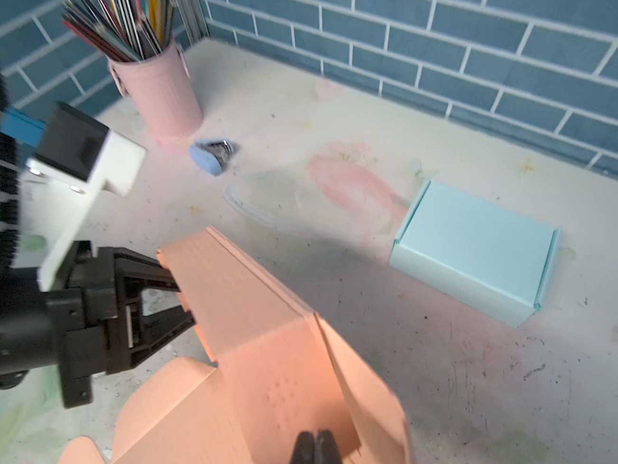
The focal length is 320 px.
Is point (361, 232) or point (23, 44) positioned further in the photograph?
point (23, 44)

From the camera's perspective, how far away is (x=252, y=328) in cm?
11.0

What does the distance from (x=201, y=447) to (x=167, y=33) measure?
480 millimetres

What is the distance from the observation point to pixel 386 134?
51.7 cm

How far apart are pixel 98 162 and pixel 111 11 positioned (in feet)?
1.318

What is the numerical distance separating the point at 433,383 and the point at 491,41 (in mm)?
428

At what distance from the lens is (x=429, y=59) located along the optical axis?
0.521 m

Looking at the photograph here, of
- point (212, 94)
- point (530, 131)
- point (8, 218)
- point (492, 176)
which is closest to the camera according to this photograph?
point (8, 218)

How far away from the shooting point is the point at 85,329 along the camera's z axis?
165 millimetres

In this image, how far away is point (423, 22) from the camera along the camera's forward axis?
0.494m

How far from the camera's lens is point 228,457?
0.186 m

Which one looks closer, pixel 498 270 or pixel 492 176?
pixel 498 270

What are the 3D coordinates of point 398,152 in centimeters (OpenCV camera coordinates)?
(13.7, -10.8, 49.3)

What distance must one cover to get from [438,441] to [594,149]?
0.448m

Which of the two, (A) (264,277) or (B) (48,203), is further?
(B) (48,203)

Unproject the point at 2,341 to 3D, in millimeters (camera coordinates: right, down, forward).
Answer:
(-161, 54, 165)

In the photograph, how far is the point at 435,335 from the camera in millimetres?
335

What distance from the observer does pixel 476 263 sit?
0.334 meters

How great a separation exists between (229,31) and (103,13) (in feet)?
0.993

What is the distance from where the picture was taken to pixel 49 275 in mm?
174

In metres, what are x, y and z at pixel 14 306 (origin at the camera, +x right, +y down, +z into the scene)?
(-0.157, 0.038, 0.170)

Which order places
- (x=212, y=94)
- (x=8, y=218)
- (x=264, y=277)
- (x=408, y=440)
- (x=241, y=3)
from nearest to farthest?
(x=408, y=440) < (x=264, y=277) < (x=8, y=218) < (x=212, y=94) < (x=241, y=3)

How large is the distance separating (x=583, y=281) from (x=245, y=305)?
413 millimetres
